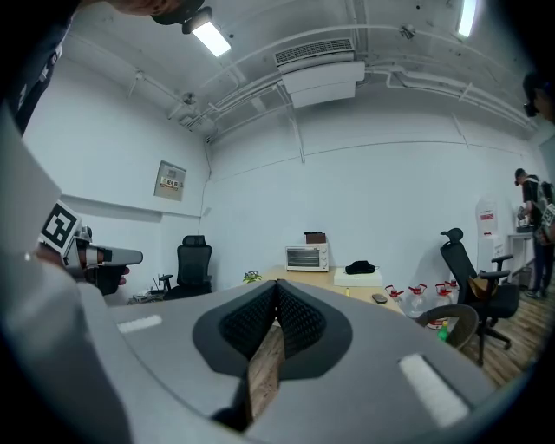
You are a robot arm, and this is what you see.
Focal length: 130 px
Distance of pixel (368, 126) from camera < 1.8 feet?
Answer:
No.
Checking: how far is pixel (277, 255) from the table @ (325, 277)? (in feet) Digits only.
Answer:
2.3
What is the depth separation between the table @ (325, 277) and pixel (277, 255), the farther of the two? (in feet) Digits only.
Answer:
1.9
What is the Euclidean distance between pixel (266, 177) and pixel (368, 126)? (in feet) Digits only.
Answer:
5.1
What's the distance from my viewpoint to pixel (266, 177)? (in feet) Digits only.
Answer:
5.8
How far from pixel (332, 200) is pixel (394, 201)? (in feet) Digits only.
Answer:
2.2
From pixel (349, 184), how far is pixel (306, 198)? (in feet) Digits only.
Answer:
1.7
What's the distance to pixel (332, 200) from the camera position? (in feet) Digits only.
Answer:
4.6
